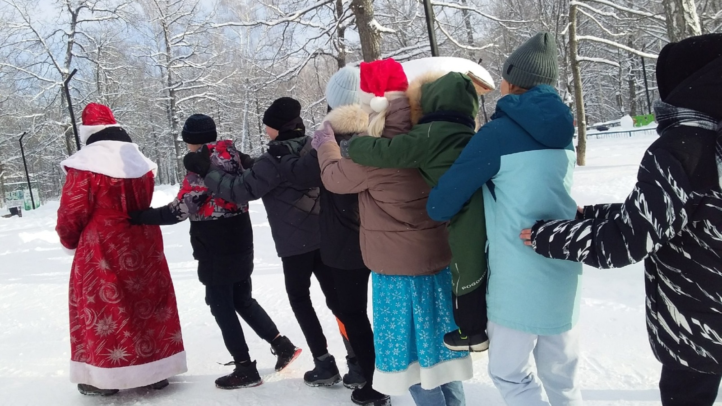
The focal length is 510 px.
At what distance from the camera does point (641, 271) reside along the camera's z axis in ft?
14.3

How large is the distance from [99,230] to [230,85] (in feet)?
88.0

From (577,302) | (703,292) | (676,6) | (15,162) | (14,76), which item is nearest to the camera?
(703,292)

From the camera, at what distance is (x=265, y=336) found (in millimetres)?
3416

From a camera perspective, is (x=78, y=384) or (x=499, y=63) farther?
(x=499, y=63)

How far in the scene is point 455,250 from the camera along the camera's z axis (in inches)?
81.6

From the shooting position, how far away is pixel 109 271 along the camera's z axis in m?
3.20

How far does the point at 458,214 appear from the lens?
207cm

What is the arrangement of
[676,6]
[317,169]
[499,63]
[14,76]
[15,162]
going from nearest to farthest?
1. [317,169]
2. [676,6]
3. [14,76]
4. [499,63]
5. [15,162]

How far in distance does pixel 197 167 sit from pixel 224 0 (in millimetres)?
19709

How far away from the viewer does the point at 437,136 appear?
2.12m

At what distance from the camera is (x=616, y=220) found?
5.57 feet

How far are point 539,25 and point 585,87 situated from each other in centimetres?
2032

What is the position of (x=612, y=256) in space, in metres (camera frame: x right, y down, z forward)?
(0.83, 0.18, 1.68)

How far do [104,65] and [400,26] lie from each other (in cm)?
1541

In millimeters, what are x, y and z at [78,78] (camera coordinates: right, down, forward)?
(-12248, -5394, 22062)

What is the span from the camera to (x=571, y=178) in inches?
80.8

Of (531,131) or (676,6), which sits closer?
(531,131)

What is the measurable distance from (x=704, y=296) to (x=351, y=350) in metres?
1.96

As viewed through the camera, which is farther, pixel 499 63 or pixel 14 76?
pixel 499 63

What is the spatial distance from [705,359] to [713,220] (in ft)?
1.62

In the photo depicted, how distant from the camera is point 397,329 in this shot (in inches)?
91.7

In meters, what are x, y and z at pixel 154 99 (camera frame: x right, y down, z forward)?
(-9.50, -4.76, 23.39)
